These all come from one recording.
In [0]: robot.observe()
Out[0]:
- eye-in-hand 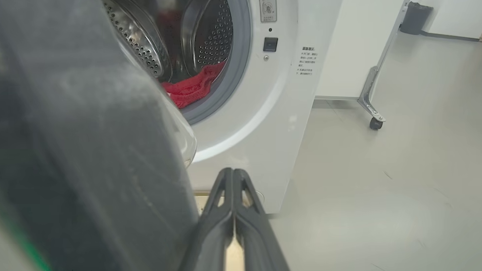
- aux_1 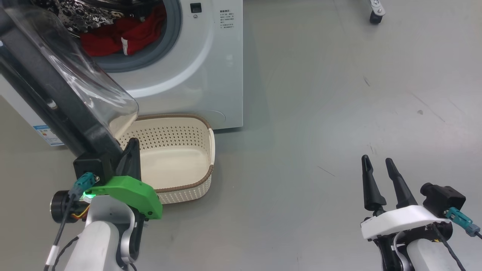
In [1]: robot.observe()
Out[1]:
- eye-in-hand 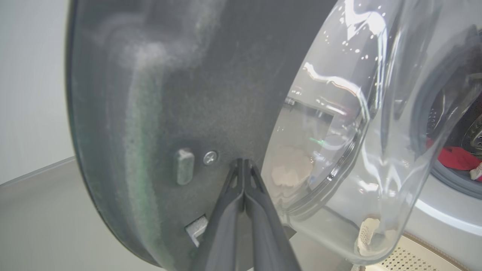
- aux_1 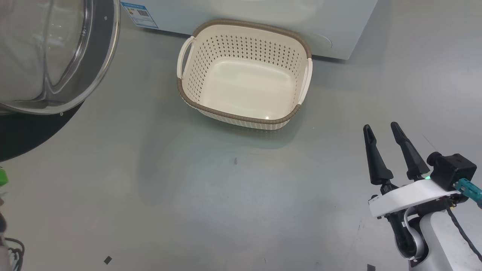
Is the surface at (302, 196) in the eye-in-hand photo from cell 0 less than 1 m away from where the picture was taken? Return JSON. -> {"result": true}
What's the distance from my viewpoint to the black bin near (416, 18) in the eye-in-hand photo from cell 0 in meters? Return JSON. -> {"result_m": 2.337}
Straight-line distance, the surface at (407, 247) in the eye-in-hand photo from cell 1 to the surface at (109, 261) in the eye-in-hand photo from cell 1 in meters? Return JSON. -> {"result_m": 0.691}
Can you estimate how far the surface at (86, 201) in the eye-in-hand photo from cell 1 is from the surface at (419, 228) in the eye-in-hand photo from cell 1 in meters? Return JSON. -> {"result_m": 0.831}
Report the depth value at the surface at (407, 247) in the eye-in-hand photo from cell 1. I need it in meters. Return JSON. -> {"result_m": 0.417}
